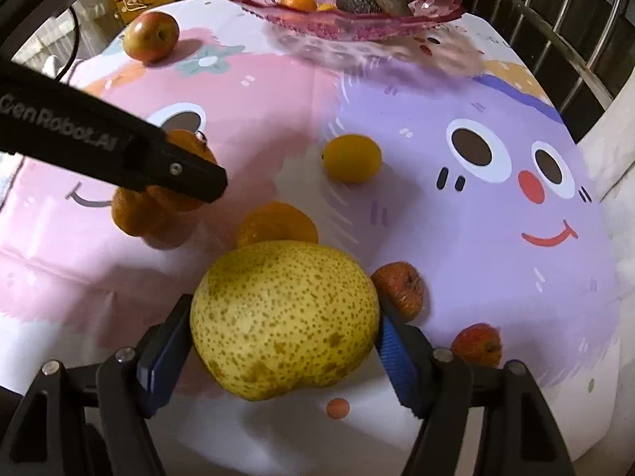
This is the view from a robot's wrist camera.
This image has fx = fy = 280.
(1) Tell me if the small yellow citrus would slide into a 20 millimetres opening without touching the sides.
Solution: no
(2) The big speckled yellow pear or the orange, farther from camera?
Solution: the orange
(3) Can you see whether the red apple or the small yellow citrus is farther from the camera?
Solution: the red apple
